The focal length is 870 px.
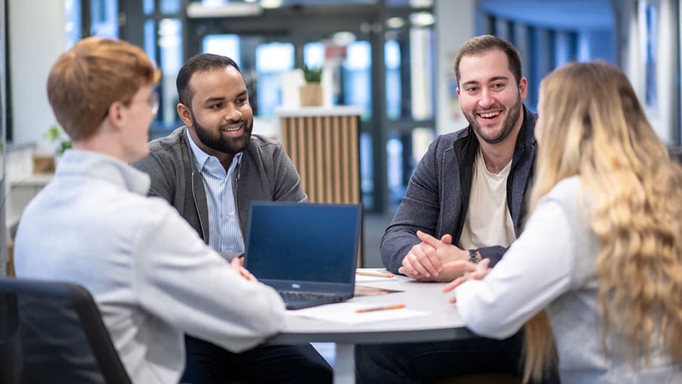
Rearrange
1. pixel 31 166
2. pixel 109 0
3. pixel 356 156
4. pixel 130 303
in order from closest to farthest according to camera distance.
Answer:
pixel 130 303 < pixel 356 156 < pixel 31 166 < pixel 109 0

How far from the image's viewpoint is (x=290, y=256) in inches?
84.4

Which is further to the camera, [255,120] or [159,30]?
[159,30]

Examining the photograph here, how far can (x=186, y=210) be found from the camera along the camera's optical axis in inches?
109

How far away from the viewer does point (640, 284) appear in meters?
1.69

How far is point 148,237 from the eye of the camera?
156 centimetres

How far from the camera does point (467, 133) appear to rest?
291 cm

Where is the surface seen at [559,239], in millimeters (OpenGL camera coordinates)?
(427, -92, -1706)

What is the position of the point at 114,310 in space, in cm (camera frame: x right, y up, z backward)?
(-41, -22, -160)

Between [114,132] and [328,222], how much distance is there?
0.59 meters

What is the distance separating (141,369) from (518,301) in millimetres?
747

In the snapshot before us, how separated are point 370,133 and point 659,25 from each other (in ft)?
12.5

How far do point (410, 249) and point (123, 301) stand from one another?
3.72 feet

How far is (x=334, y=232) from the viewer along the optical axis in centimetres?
207

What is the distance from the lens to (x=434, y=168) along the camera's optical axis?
293 cm

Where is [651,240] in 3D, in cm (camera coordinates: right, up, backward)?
(60, -9, -169)

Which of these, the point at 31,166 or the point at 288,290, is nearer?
the point at 288,290

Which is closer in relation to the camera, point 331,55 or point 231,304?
point 231,304

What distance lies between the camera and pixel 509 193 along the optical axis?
9.09 feet

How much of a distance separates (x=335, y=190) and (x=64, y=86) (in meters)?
4.18

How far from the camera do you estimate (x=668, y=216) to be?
172cm

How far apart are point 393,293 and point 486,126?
0.82 m

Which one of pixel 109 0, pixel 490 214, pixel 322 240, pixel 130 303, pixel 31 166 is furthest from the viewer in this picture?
pixel 109 0
